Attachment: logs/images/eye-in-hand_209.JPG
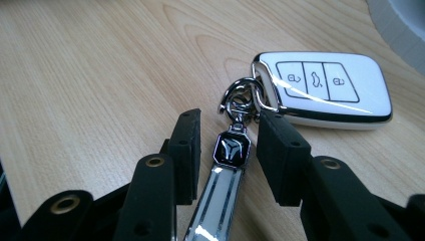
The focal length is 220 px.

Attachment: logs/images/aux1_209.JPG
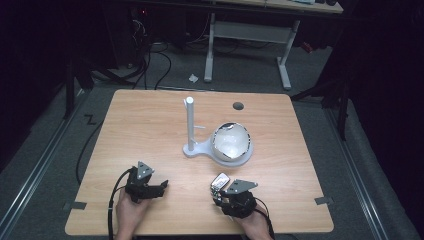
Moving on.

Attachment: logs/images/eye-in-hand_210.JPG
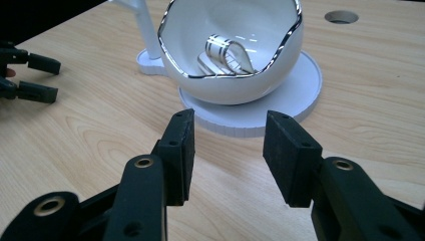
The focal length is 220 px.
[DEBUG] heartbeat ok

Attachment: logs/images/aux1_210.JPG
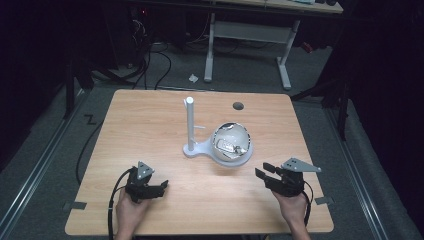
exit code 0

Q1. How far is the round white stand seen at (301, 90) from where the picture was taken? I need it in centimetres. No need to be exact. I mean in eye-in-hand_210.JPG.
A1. 23

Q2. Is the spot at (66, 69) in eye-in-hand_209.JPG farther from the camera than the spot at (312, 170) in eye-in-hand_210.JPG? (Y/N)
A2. Y.

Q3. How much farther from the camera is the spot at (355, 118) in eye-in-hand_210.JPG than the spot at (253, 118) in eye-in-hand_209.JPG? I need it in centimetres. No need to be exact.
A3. 11

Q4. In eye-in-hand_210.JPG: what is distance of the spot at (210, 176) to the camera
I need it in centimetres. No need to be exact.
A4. 20

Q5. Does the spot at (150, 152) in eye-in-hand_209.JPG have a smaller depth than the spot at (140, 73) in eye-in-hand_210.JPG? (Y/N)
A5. Y.

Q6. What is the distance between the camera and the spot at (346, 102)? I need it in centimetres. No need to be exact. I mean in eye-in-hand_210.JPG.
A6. 23

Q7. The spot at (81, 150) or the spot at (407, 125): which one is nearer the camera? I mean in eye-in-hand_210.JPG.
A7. spot at (407, 125)

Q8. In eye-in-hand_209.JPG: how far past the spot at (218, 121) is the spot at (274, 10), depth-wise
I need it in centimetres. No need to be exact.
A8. 4

